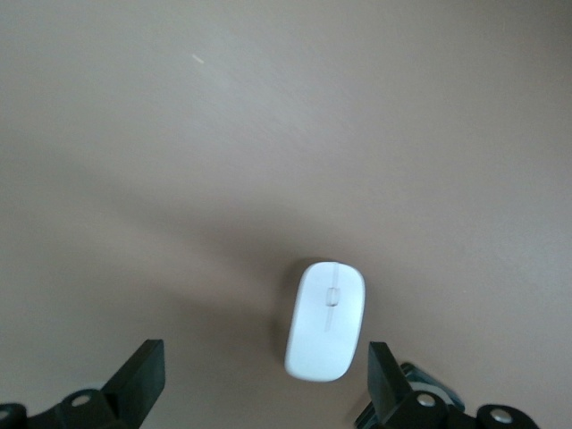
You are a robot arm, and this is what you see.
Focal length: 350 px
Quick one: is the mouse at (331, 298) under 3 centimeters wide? no
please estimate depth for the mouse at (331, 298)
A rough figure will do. The camera is separated from the mouse at (331, 298) by 29 centimeters.
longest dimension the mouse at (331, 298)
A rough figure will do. The span of the mouse at (331, 298) along its longest direction is 11 centimeters.
